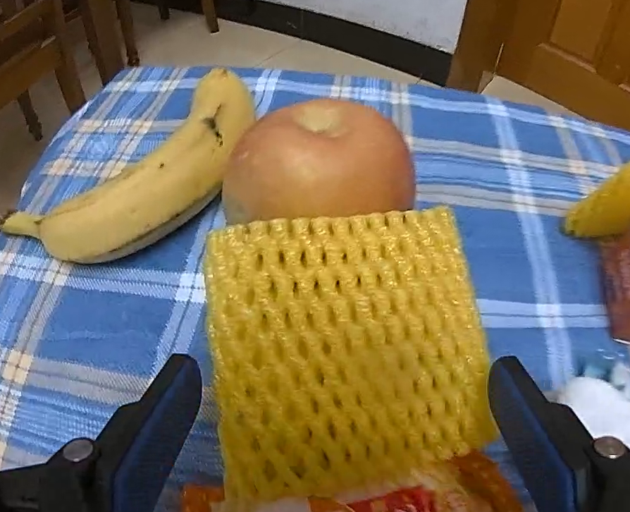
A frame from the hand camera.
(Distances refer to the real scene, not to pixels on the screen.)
Give me the direct distance from point (585, 461) to point (33, 19). No need to be exact. -> 96 centimeters.
how far point (421, 413) from point (317, 208)
No need to be exact. -> 7 centimeters.
Looking at this photo, would you say point (436, 49) is nearer to the camera than point (561, 460)? Write 1 for yes and 0 for no. -> 0
Report the depth value at point (33, 19). No need to be exact. -> 62 centimeters.
How far back from the lens is point (421, 413)? No need to be exact. -> 11 centimeters.
